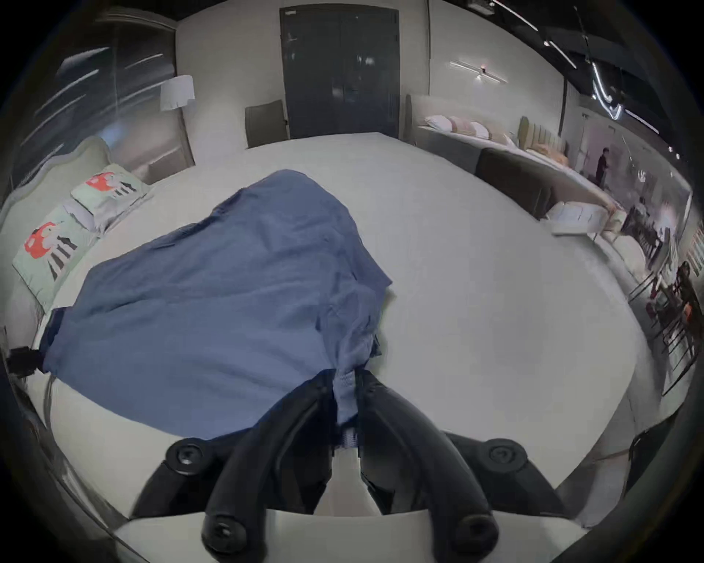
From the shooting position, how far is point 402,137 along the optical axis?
7.880 ft

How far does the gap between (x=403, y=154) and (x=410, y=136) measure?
7.620ft

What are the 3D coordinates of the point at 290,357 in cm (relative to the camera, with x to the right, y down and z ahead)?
(-4.4, 5.3, 13.8)

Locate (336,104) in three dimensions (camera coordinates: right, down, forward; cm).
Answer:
(-18.9, -220.7, 196.4)

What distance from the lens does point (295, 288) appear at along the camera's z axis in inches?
6.90

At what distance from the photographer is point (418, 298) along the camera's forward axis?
0.18 m

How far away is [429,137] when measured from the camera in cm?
191.5

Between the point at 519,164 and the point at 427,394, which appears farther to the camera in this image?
the point at 519,164

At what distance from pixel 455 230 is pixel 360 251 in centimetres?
15.0

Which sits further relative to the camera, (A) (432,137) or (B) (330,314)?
(A) (432,137)

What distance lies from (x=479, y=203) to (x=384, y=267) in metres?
0.28

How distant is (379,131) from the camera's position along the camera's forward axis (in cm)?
230.9

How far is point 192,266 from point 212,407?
184mm

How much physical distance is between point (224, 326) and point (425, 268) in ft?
0.66

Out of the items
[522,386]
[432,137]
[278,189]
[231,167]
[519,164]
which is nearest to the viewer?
[522,386]

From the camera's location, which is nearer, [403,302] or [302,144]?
[403,302]

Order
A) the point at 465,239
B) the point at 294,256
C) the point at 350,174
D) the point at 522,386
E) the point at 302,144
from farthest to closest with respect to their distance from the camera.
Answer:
1. the point at 302,144
2. the point at 350,174
3. the point at 465,239
4. the point at 294,256
5. the point at 522,386

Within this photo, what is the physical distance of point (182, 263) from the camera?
0.718ft

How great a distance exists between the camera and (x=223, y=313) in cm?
16.3

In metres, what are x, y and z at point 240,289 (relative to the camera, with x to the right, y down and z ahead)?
(-0.105, 0.006, 0.179)

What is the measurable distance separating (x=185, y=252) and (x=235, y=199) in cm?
13.2

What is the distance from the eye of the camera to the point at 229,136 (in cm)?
186.1

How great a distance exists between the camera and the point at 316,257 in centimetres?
21.4
